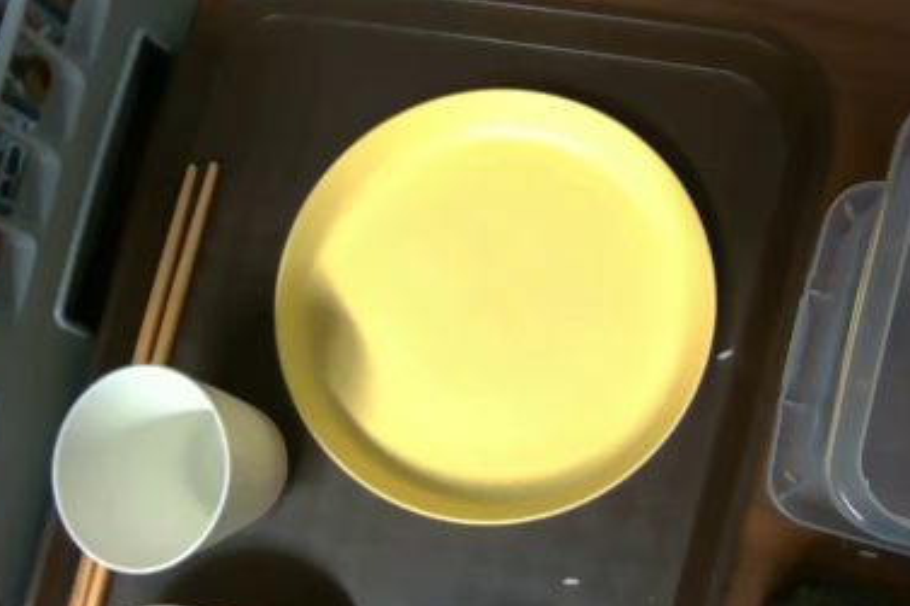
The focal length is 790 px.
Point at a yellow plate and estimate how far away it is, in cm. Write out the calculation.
Pixel: (496, 276)
Edges: (278, 307), (713, 307)
Size in pixels = 713 − 278 = 435 px
Physical size ≈ 18.4 cm
Distance = focal length × physical size / size in pixels = 790 × 18.4 / 435 = 33.4 cm
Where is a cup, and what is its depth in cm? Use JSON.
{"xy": [167, 450], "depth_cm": 34.8}
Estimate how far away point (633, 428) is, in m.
0.322
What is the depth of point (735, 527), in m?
0.313
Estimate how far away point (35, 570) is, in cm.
39.5
